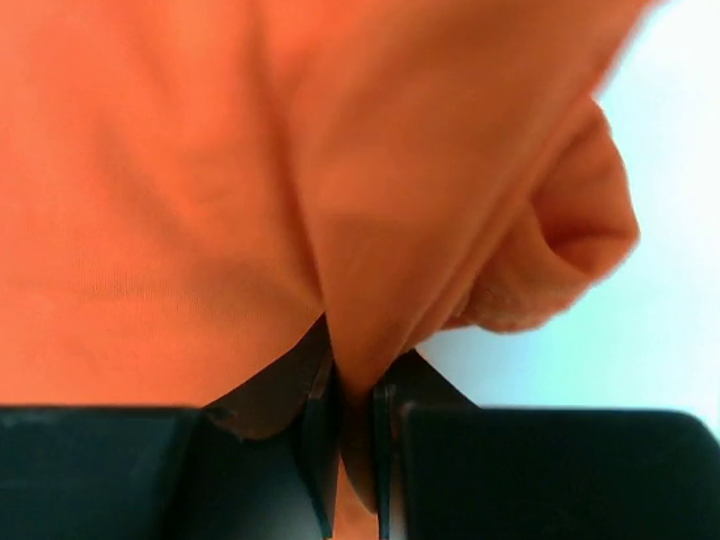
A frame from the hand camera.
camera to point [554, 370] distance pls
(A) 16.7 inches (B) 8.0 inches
(B)
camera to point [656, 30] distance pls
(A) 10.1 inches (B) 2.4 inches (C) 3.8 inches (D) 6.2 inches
(D)
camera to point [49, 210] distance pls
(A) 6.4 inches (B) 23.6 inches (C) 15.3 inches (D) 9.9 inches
(A)
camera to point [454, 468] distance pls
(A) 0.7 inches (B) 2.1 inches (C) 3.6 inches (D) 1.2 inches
(D)
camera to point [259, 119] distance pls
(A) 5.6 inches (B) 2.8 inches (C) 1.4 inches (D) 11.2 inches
(A)
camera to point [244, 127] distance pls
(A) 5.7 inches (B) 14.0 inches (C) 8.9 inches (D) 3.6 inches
(A)
